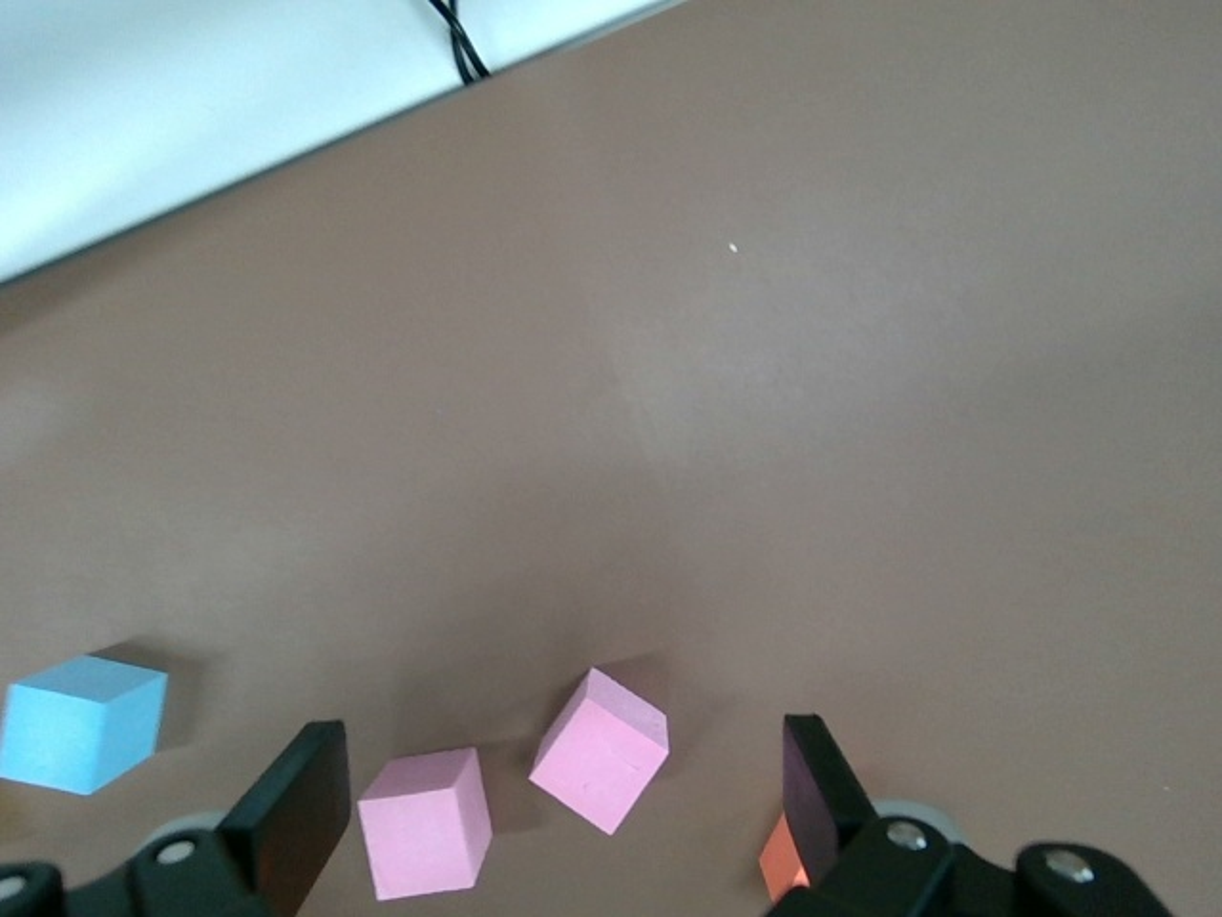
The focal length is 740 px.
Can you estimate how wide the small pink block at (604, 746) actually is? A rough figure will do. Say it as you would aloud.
sixty-four millimetres
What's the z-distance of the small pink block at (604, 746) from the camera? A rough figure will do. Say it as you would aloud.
four hundred thirty-six millimetres
